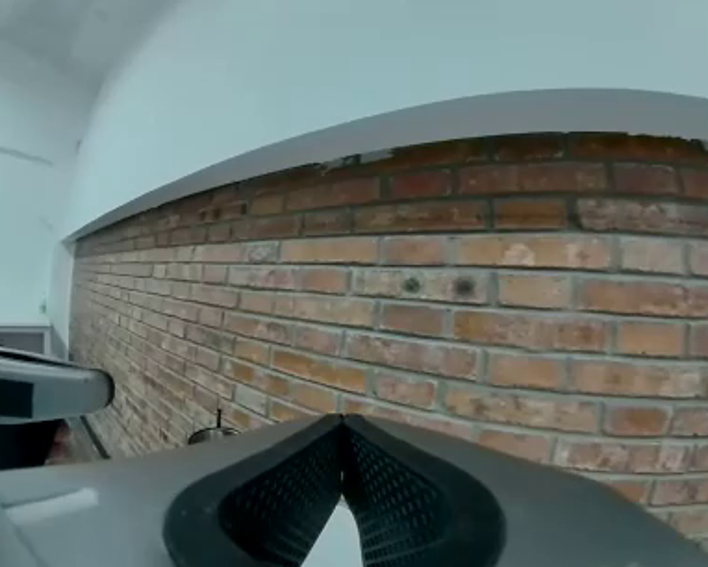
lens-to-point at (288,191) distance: 598 millimetres
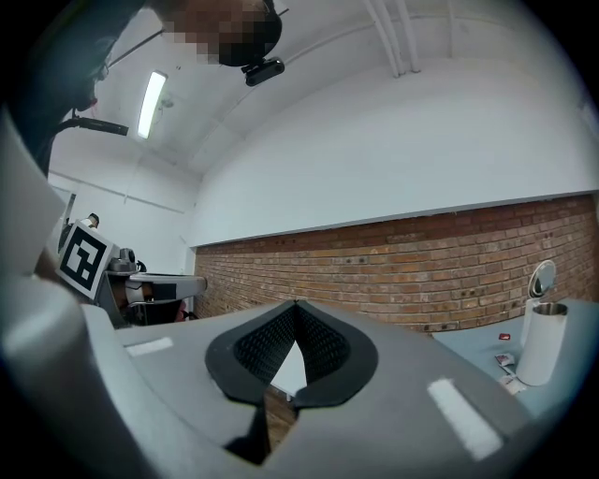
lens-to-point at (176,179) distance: 2341 millimetres
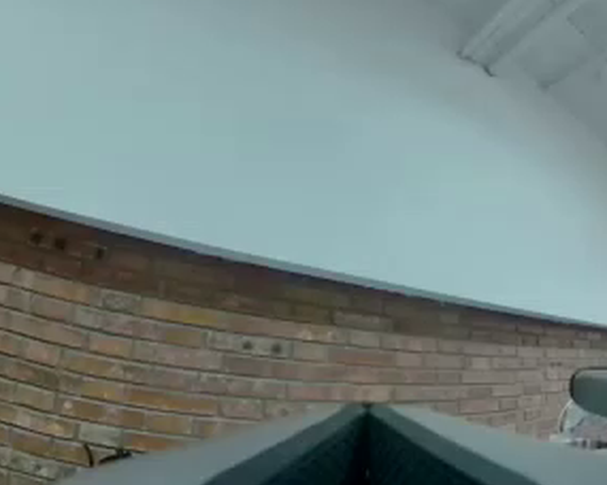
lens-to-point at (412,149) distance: 1097 millimetres
